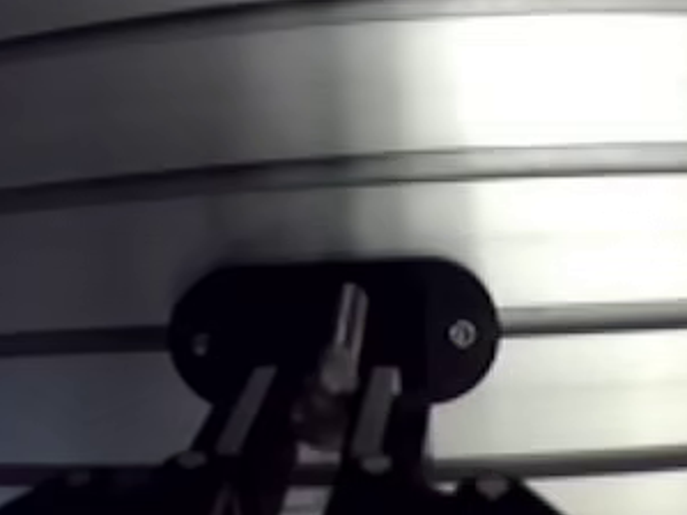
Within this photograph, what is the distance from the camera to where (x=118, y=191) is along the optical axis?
0.939 ft

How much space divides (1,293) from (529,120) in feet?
0.61

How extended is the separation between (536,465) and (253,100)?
15.1 centimetres

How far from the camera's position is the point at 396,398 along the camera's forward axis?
0.546 feet

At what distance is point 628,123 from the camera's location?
254 millimetres

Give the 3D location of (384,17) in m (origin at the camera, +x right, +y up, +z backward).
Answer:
(0.011, 0.073, -0.262)

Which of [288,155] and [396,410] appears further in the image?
[288,155]

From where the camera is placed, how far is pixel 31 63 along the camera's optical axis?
0.28 meters

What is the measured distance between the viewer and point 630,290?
0.26 meters

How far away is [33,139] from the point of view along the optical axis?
11.05 inches

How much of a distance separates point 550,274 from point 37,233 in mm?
170

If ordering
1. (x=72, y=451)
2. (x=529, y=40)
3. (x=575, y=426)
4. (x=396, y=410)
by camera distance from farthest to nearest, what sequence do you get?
(x=72, y=451), (x=575, y=426), (x=529, y=40), (x=396, y=410)

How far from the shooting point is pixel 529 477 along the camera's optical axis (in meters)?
0.29

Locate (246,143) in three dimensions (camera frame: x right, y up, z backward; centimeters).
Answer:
(-3.0, 3.5, -27.1)

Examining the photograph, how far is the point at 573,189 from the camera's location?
0.856ft

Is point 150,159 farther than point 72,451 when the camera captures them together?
No

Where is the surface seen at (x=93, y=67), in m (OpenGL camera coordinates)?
(-0.082, 0.061, -0.273)

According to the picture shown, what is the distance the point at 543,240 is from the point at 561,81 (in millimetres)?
49

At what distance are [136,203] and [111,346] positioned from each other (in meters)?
0.05

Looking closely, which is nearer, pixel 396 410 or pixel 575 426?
pixel 396 410

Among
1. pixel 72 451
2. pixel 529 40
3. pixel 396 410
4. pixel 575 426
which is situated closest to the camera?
pixel 396 410

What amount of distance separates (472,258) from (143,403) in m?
0.12

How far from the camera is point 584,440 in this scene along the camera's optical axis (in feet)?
0.90
